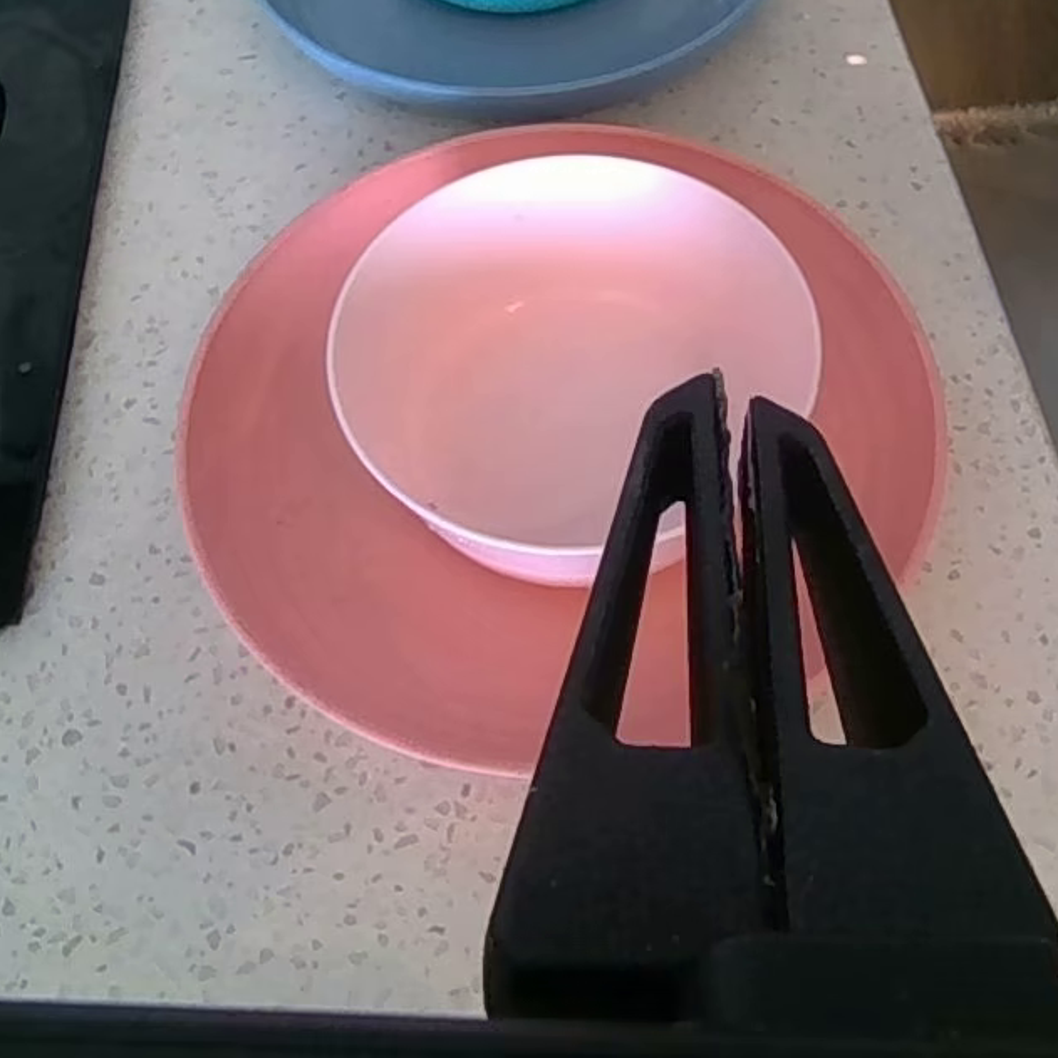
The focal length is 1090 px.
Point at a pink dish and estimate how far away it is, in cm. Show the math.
Location: (570, 339)
Edge pixels: (381, 483), (743, 208)
Size in pixels = √((743 − 381)² + (483 − 208)²) = 455 px
Physical size ≈ 10.9 cm
Depth = focal length × physical size ÷ size in pixels = 1090 × 10.9 ÷ 455 = 26.1 cm
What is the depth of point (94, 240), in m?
0.314
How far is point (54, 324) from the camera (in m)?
0.297
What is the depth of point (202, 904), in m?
0.233
